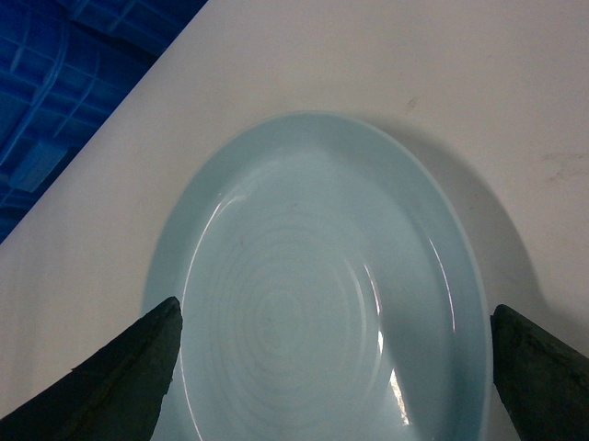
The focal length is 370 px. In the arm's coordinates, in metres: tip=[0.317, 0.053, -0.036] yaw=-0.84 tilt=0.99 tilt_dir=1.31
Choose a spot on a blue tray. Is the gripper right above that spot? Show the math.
Blue tray: pixel (313, 293)
Going straight down, the gripper lands at: (396, 315)
Gap right in the picture ≈ -0.037 m
Gap up in the picture ≈ 0.009 m
Picture right, in the arm's axes = (cos(yaw), sin(yaw)) = (cos(-0.84), sin(-0.84)) = (0.667, -0.745)
Picture up, in the arm's axes = (-sin(yaw), cos(yaw)) = (0.745, 0.667)
Move = gap right · picture right + gap up · picture up = -0.037 · (0.667, -0.745) + 0.009 · (0.745, 0.667) = (-0.018, 0.034) m
New position = tip + move = (0.317, 0.053) + (-0.018, 0.034) = (0.299, 0.087) m
Distance to move = √((-0.018)² + 0.034²) = 0.038 m
Lined up (within 0.02 m)? 0.038 ≥ 0.02, so no
